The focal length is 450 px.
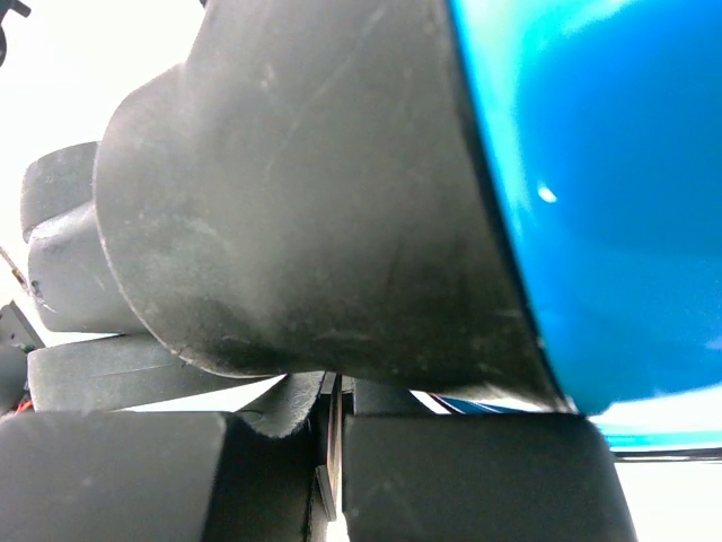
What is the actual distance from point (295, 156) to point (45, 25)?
0.667m

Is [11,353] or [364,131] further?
[11,353]

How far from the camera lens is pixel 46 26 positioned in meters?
0.529

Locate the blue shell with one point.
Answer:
(609, 169)

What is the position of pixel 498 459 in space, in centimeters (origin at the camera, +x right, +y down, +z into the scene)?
(1.0, 1.3, 3.1)

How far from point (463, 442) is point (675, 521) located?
22.0 cm

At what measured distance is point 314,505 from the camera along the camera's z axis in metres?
0.066

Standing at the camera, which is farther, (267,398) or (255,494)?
(267,398)

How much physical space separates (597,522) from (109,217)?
7.3cm

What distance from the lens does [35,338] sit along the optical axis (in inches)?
16.52

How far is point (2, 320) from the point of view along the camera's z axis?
17.45 inches

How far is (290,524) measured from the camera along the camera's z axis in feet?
0.200

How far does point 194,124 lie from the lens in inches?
2.33

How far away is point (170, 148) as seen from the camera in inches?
2.45

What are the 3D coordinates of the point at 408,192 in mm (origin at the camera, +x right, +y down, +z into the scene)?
(5, -9, 48)

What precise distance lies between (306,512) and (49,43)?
68.0 centimetres

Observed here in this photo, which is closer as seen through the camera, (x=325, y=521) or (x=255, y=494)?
(x=255, y=494)

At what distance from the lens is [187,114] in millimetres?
60

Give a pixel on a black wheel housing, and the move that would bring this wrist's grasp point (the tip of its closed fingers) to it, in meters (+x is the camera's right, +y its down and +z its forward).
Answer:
(316,192), offset (0.000, -0.029, -0.097)
